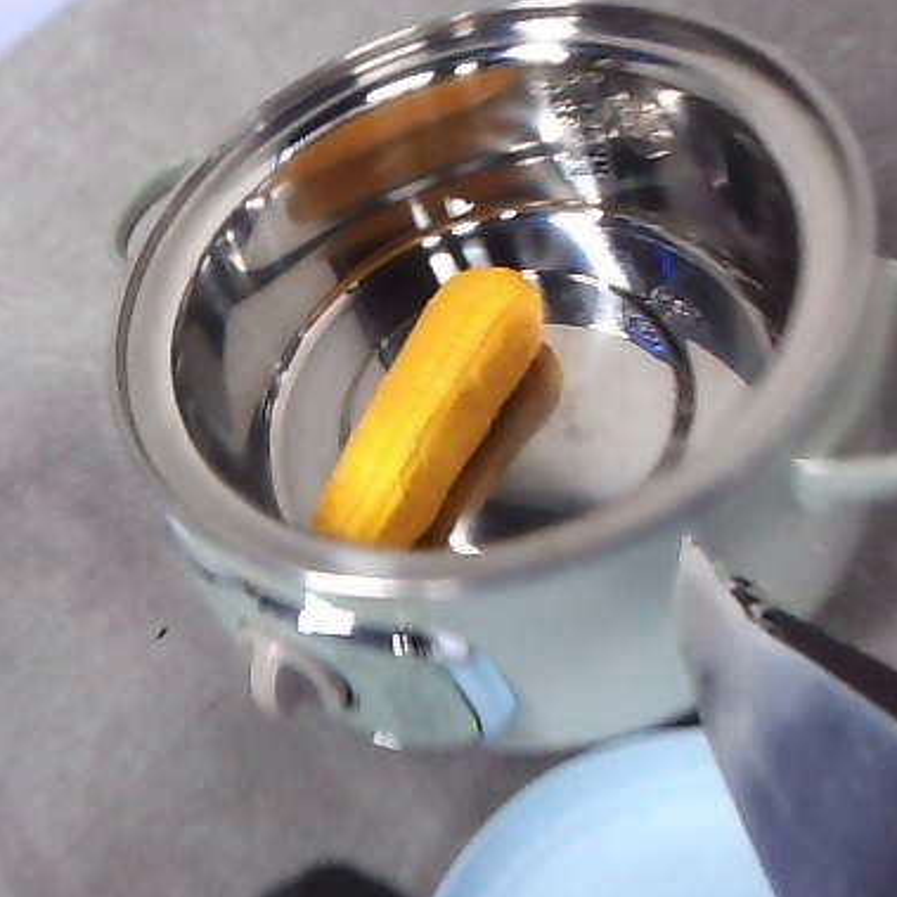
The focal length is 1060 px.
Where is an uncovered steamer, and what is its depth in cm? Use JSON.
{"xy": [491, 687], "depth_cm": 29.8}
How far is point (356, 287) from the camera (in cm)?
43.8
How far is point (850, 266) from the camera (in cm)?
28.0
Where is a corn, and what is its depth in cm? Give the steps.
Location: (434, 408)
Opposite edges: (381, 377), (481, 445)
Span in pixels = √((481 − 381)² + (445 − 377)²) = 121 px
Real span ≈ 4.3 cm
Depth = focal length × real span / span in pixels = 1060 × 4.3 / 121 = 37.7 cm
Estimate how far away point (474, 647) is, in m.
0.288
